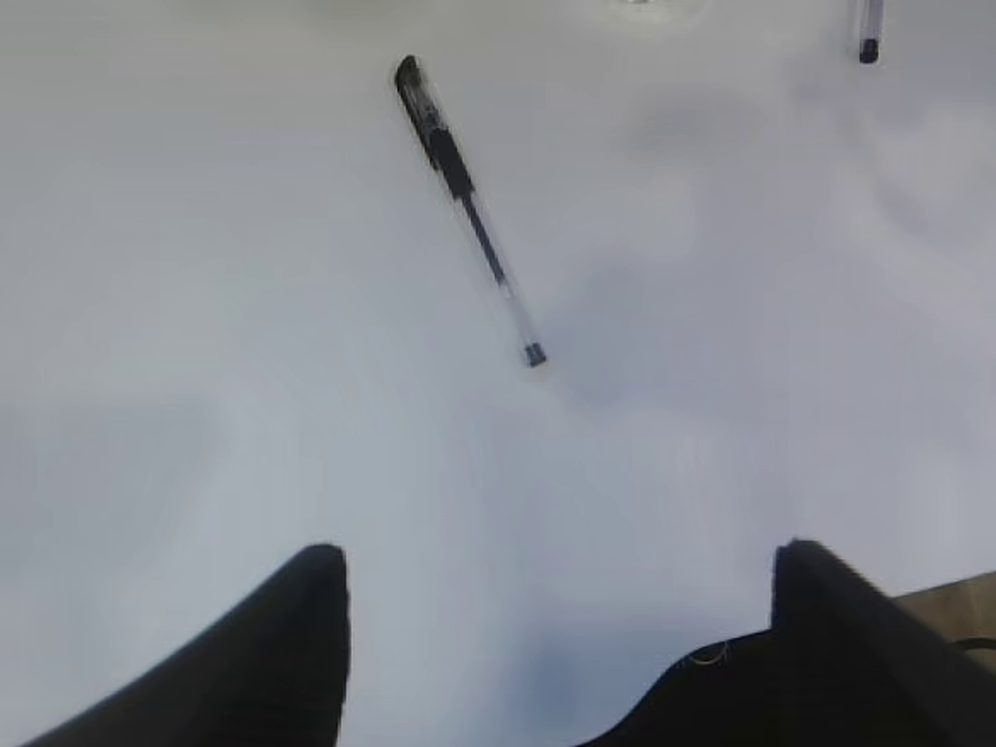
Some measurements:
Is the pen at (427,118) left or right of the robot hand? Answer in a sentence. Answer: Measured against the claw, the pen at (427,118) lies left.
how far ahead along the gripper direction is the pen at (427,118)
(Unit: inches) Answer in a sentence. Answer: For the fingertips to be even with the pen at (427,118), the arm must advance 11.5 in.
